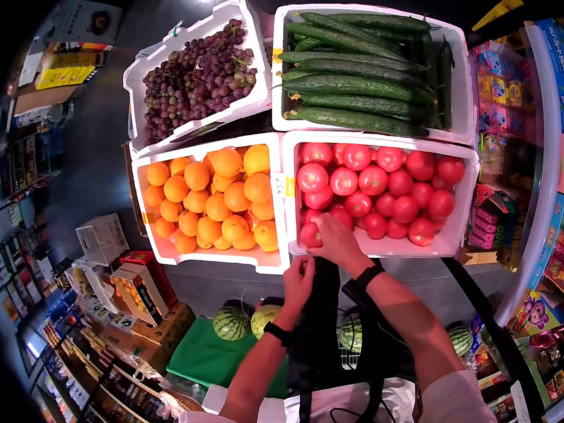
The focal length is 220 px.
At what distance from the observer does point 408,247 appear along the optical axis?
1.619ft

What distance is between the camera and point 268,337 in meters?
0.38

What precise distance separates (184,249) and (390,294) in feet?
2.10

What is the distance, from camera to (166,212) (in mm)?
629

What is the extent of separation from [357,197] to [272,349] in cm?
40.4

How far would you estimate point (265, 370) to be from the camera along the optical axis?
0.33 m

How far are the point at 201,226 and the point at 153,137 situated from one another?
0.37 meters

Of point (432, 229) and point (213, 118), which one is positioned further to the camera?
point (213, 118)

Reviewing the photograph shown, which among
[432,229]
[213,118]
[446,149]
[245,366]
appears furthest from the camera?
[213,118]

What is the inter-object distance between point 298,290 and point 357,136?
0.35 meters

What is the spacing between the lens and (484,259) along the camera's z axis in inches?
17.33

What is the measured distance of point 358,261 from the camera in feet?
1.30

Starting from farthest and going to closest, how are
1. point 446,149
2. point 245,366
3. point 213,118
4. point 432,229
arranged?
point 213,118, point 432,229, point 446,149, point 245,366

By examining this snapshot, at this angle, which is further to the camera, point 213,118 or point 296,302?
point 213,118

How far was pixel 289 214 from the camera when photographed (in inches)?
19.61

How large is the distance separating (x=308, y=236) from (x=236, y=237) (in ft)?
0.68

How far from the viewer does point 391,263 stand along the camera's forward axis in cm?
101.5

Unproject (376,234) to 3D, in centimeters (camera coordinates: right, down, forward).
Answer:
(24.3, 6.0, 52.1)

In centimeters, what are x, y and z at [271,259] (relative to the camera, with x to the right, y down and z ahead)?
(-3.3, 14.1, 63.3)

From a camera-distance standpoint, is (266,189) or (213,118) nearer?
(266,189)

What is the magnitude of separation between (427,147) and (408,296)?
0.30 meters

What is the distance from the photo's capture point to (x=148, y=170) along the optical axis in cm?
56.7

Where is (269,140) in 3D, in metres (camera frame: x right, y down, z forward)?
(-0.030, -0.157, 0.465)
